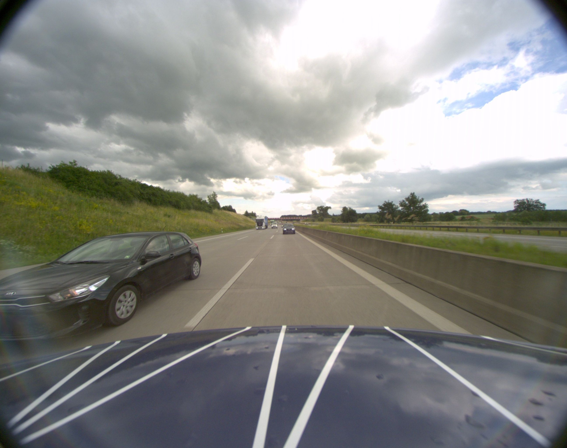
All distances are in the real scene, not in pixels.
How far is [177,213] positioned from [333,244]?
3953 cm

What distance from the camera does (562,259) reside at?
142 inches

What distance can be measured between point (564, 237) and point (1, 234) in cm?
3914

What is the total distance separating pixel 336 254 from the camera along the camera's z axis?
1022cm

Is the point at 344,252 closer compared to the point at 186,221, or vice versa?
the point at 344,252

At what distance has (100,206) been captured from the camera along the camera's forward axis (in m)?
24.9

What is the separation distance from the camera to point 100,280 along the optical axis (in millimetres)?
3186

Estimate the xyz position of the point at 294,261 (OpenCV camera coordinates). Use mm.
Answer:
(406, 1540, 8610)

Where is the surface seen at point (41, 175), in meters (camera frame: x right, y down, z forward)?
(-30.94, -6.40, 25.35)

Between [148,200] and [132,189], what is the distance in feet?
15.1

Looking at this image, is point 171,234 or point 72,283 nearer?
point 72,283

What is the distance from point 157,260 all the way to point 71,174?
3527 cm

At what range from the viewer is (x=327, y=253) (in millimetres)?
10605

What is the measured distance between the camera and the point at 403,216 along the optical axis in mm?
54062

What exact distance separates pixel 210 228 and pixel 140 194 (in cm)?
1392

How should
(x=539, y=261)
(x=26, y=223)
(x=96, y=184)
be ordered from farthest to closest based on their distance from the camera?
(x=96, y=184), (x=26, y=223), (x=539, y=261)

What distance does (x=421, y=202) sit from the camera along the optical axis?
52943 mm

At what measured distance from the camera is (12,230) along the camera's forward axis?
535 inches

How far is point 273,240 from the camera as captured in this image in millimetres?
19098

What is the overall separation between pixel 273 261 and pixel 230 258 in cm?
262

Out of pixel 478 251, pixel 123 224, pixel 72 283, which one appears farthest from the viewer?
pixel 123 224

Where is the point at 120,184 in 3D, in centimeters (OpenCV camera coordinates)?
(-2789, -702, 3390)

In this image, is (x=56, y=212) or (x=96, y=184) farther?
(x=96, y=184)
